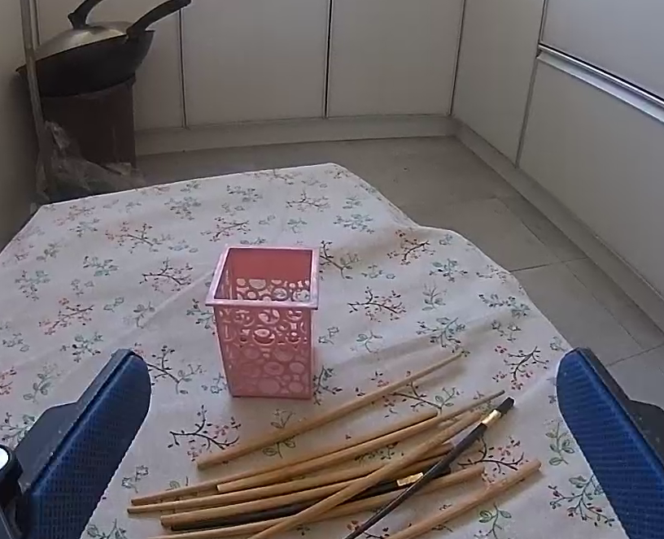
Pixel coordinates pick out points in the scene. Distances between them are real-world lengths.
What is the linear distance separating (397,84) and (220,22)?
1.796 feet

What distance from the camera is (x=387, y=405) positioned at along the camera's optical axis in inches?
15.46

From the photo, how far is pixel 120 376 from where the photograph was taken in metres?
0.100

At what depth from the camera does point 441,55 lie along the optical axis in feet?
4.472

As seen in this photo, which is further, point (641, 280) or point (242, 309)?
point (641, 280)

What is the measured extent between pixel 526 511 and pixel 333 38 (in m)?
1.258

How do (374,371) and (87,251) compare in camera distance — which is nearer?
(374,371)

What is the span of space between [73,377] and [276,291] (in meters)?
0.197

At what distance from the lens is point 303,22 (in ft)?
4.001

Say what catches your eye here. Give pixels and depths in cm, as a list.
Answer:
- pink holder [265,323]: 34.9 cm

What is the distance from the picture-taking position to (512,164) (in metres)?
1.221

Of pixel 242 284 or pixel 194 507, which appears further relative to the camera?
pixel 242 284

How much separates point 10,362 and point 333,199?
43.2 centimetres

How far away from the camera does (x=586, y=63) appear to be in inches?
34.01

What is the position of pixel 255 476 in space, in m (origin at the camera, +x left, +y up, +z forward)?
(0.055, -0.147, 0.331)

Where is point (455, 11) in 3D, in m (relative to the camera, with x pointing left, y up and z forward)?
(-0.355, 0.741, 1.284)

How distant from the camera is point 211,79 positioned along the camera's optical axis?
1.259m

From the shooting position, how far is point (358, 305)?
491 millimetres
